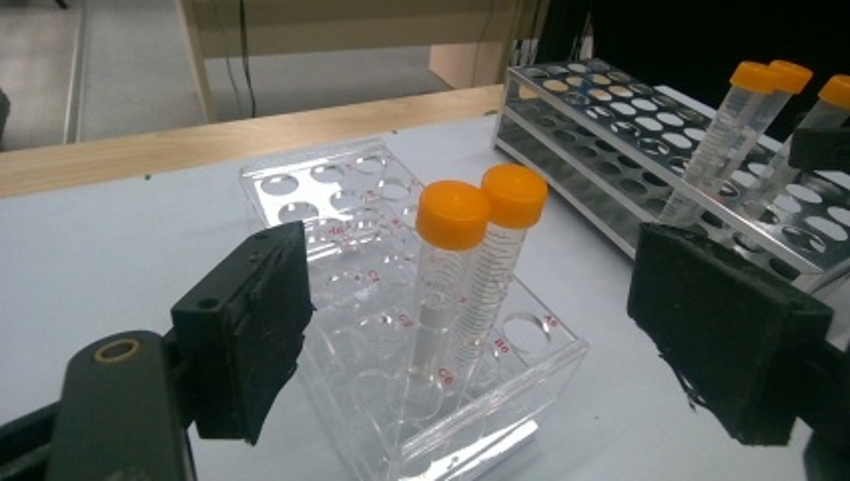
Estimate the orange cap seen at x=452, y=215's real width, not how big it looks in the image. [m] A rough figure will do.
0.02 metres
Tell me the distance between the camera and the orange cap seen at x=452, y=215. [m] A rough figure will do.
0.12 metres
